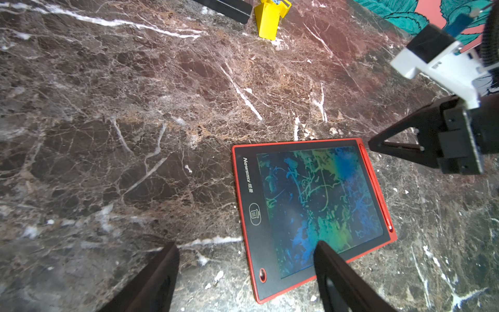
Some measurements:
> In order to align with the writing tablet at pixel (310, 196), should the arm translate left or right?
right
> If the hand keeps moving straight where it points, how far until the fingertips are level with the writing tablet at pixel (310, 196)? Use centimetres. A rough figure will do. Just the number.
10
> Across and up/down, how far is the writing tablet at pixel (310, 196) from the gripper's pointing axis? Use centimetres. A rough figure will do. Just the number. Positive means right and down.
8, 5
